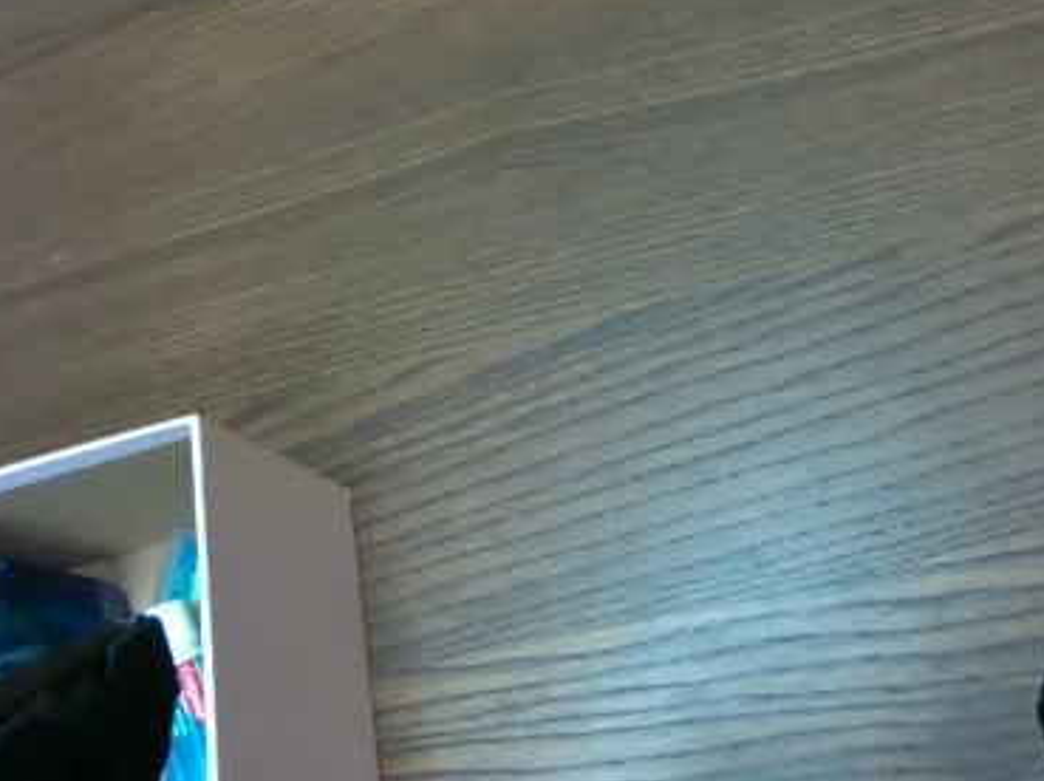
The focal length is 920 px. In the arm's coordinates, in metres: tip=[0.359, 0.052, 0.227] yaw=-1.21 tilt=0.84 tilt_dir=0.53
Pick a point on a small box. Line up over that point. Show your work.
Small box: at (83, 507)
Where the gripper would land: (726, 702)
Error right in the picture ≈ -0.218 m
Error up in the picture ≈ 0.061 m
Picture right, in the arm's axes = (cos(yaw), sin(yaw)) = (cos(-1.21), sin(-1.21)) = (0.353, -0.936)
Picture up, in the arm's axes = (-sin(yaw), cos(yaw)) = (0.936, 0.353)
Move = error right * picture right + error up * picture up = -0.218 * (0.353, -0.936) + 0.061 * (0.936, 0.353) = (-0.020, 0.226) m
Target = tip + move = (0.359, 0.052) + (-0.020, 0.226) = (0.339, 0.278) m
Length of the move = sqrt((-0.020)^2 + 0.226^2) = 0.227 m
Lined up before moving (within 0.02 m)? 0.227 >= 0.02, so no
